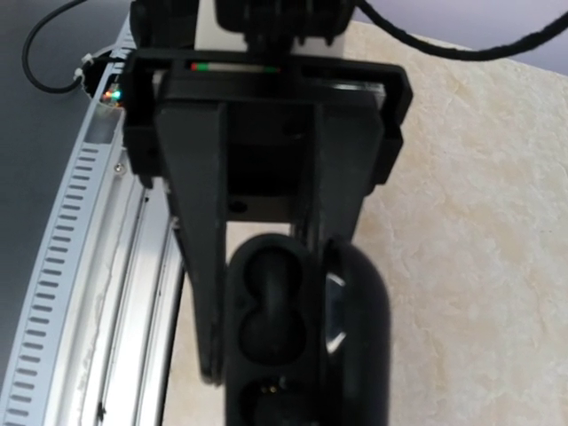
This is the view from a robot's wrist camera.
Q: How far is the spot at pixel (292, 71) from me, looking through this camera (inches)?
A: 5.7 in
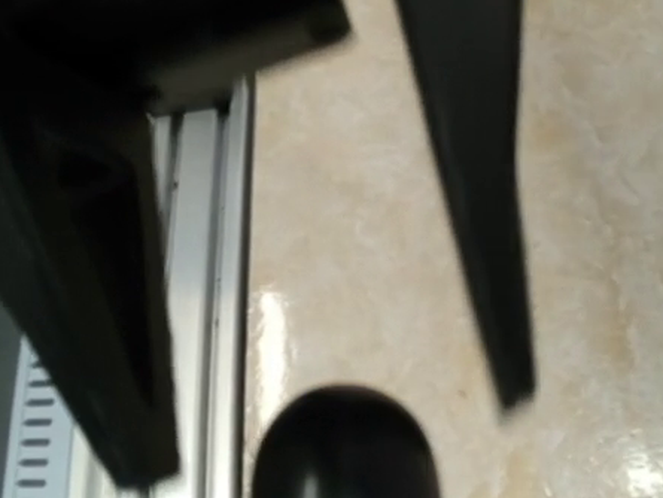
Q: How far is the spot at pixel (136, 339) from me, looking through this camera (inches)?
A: 5.1 in
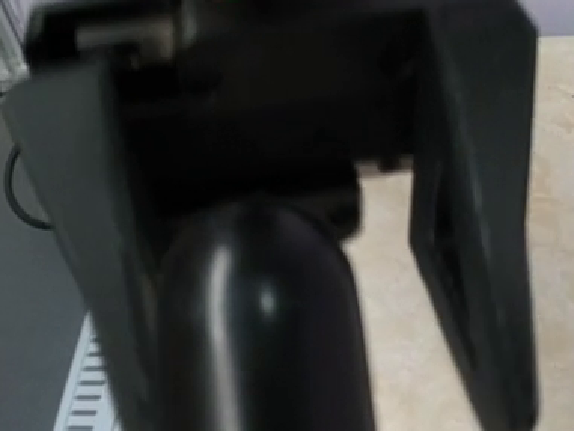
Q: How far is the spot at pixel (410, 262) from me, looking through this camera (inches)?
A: 19.7 in
